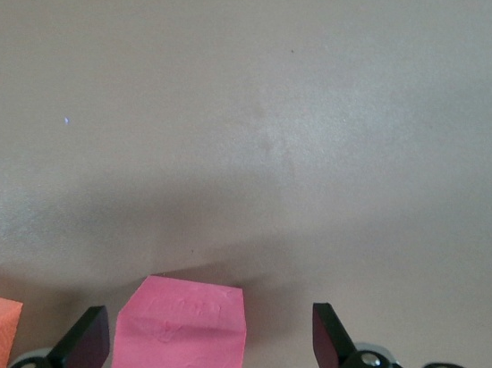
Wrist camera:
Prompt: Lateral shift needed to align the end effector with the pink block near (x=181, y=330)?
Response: 1.3 centimetres left, roughly.

